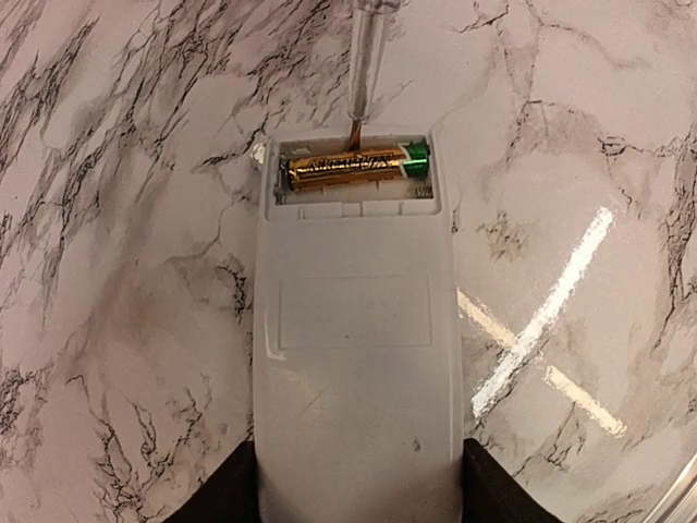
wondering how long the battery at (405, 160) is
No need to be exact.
Approximately 0.04 meters
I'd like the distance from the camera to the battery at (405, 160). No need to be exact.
Approximately 0.11 meters
